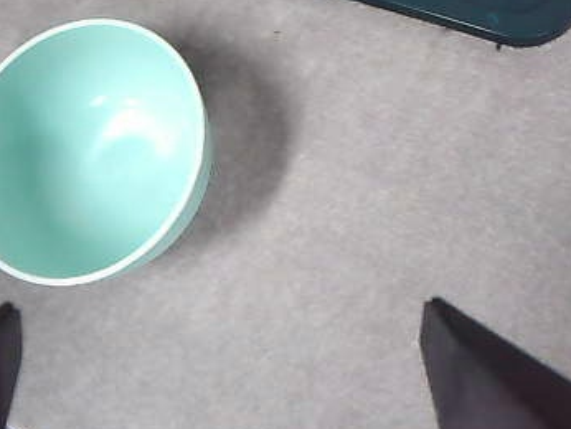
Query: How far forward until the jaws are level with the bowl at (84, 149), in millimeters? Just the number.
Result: 244
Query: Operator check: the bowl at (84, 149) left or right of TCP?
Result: left
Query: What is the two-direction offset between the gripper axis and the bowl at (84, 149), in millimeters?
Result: left by 69 and down by 65
